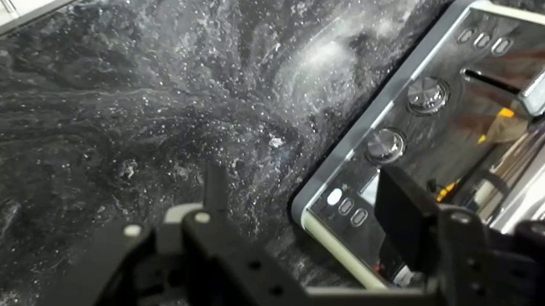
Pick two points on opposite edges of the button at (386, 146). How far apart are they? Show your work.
Real span ~ 3.1 cm
Opposite edges: (367, 146), (404, 146)
Apparent span = 404 - 367 = 37 px
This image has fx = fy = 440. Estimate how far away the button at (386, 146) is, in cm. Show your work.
Depth = focal length * real span / apparent span = 440 * 3.1 / 37 = 36.9 cm
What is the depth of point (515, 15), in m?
0.370
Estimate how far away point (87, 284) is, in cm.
9.5
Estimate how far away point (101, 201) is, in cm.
36.2
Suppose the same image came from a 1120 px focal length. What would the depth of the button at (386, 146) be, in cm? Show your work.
Depth = focal length * real span / apparent span = 1120 * 3.1 / 37 = 93.8 cm
